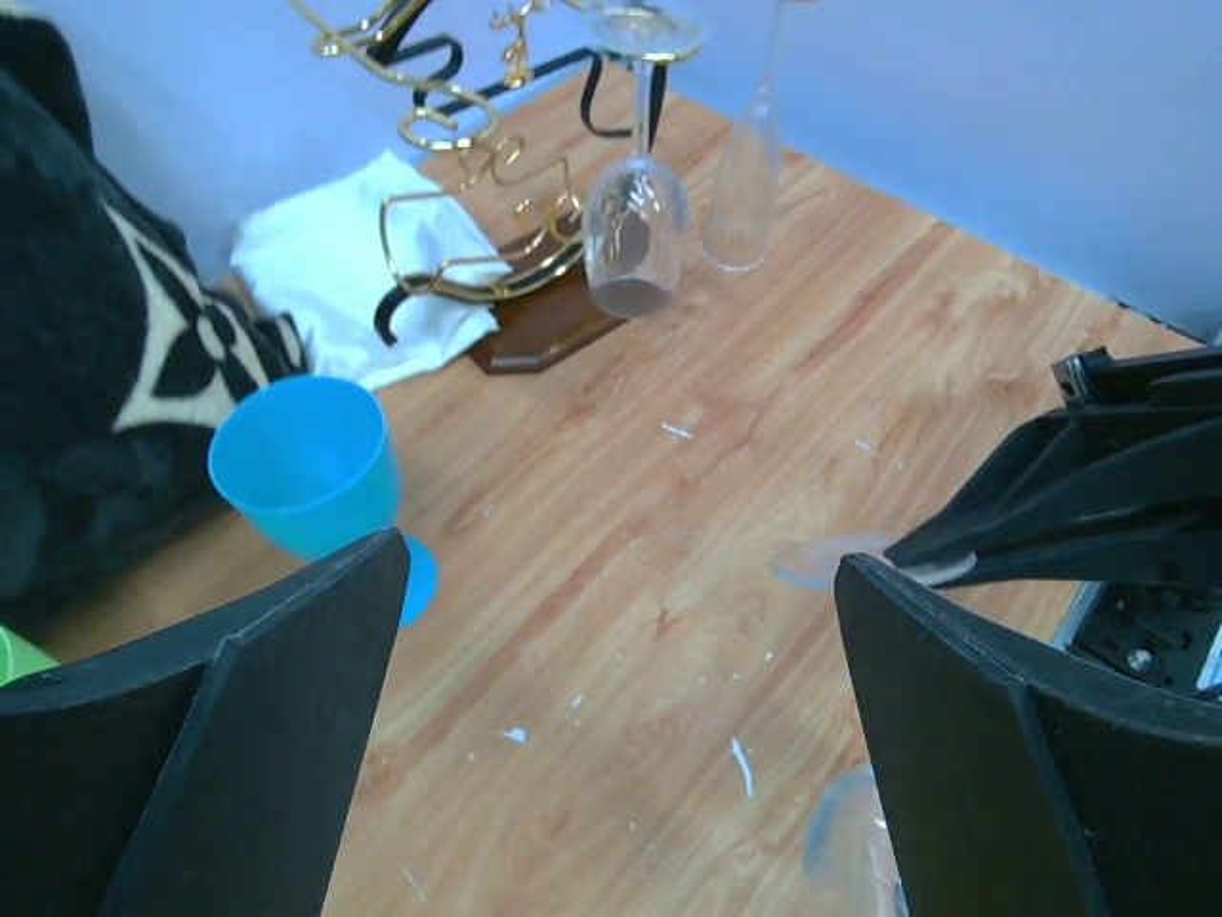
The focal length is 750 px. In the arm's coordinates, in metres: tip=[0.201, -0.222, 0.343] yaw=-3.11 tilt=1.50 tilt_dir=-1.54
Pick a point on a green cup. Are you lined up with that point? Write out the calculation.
Green cup: pixel (23, 658)
Spot straight below the gripper: (622, 845)
Offset right in the picture: about -0.252 m
Offset up in the picture: about 0.039 m
Picture right, in the arm's axes = (cos(yaw), sin(yaw)) = (cos(-3.11), sin(-3.11)) = (-1.000, -0.032)
Picture up, in the arm's axes = (-sin(yaw), cos(yaw)) = (0.032, -1.000)
Move = offset right * picture right + offset up * picture up = -0.252 * (-1.000, -0.032) + 0.039 * (0.032, -1.000) = (0.253, -0.031) m
Target = tip + move = (0.201, -0.222) + (0.253, -0.031) = (0.454, -0.253) m
Length of the move = sqrt(0.253^2 + (-0.031)^2) = 0.255 m
Lined up (within 0.02 m)? 0.255 >= 0.02, so no
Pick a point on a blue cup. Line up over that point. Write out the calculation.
Blue cup: pixel (302, 463)
Spot straight below the gripper: (622, 845)
Offset right in the picture: about -0.184 m
Offset up in the picture: about 0.171 m
Picture right, in the arm's axes = (cos(yaw), sin(yaw)) = (cos(-3.11), sin(-3.11)) = (-1.000, -0.032)
Picture up, in the arm's axes = (-sin(yaw), cos(yaw)) = (0.032, -1.000)
Move = offset right * picture right + offset up * picture up = -0.184 * (-1.000, -0.032) + 0.171 * (0.032, -1.000) = (0.189, -0.165) m
Target = tip + move = (0.201, -0.222) + (0.189, -0.165) = (0.390, -0.387) m
Length of the move = sqrt(0.189^2 + (-0.165)^2) = 0.251 m
Lined up to begin with (within 0.02 m)? 0.251 >= 0.02, so no
